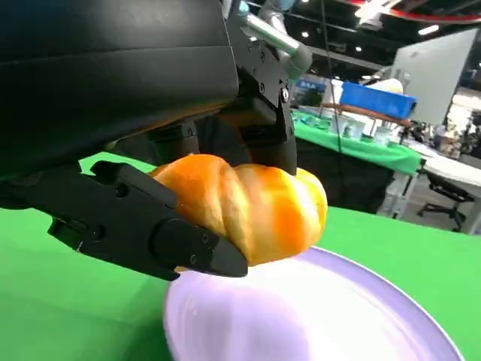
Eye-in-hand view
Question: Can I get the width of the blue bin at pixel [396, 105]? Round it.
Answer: 6 cm

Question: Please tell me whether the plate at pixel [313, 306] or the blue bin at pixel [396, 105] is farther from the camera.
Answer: the blue bin

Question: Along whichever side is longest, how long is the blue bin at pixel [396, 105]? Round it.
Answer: 23 cm

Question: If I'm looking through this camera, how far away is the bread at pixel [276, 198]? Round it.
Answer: 13 cm

